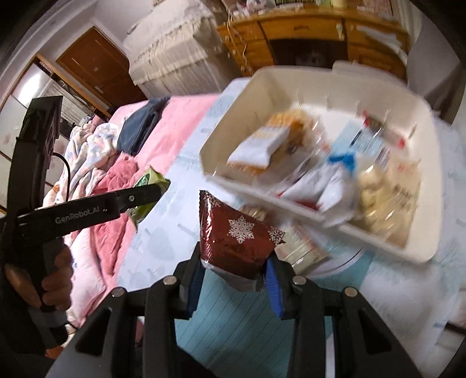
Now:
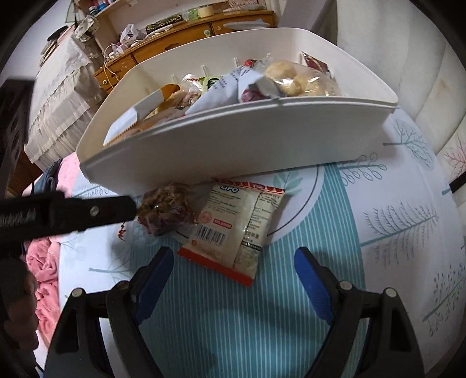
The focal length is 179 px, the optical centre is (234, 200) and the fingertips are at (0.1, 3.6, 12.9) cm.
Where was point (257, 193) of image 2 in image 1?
[309, 249]
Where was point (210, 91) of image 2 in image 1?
[304, 183]
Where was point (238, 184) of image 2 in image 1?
[303, 235]
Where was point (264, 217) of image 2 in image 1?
[305, 264]
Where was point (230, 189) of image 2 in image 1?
[297, 235]
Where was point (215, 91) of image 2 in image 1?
[307, 185]
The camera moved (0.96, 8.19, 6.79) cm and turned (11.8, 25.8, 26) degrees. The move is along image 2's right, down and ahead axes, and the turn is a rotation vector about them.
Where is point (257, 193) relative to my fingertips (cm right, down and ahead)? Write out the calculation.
Same point in image 1: (309, 249)
Lens distortion: small
Without the rotation = (309, 249) rotated by (-11.8, -25.8, -26) degrees = (250, 264)
Parallax in y = 264 - 193 = 71 px
Pixels from centre = 264 - 200 = 64 px
Depth = (focal length * move down - pixels from centre * move ahead) / parallax = (179 * 8.19 - 64 * 6.79) / 71 = (1466.01 - 434.56) / 71 = 1031.45 / 71 = 14.5 cm
Right of the camera = (x - centre x) * depth / focal length = (257 - 234) * 14.5 / 179 = 1.9 cm
Down from the camera = (y - centre y) * depth / focal length = (193 - 200) * 14.5 / 179 = -0.6 cm
From the fingertips = (right, down, depth) - fingertips = (1.9, -0.6, 14.5) - (0.1, 3.6, 12.9) = (1.8, -4.2, 1.6) cm
Between the fingers? no
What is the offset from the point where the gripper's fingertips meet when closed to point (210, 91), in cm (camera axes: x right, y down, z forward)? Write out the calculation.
Same point in image 1: (304, 183)
Lens distortion: too large to triangulate
Depth by eye: about 11.0 cm
Right of the camera: about -1.7 cm
Down from the camera: about -7.8 cm
From the fingertips = (right, down, depth) - fingertips = (-1.7, -7.8, 11.0) - (0.1, 3.6, 12.9) = (-1.8, -11.4, -1.9) cm
Between the fingers? no
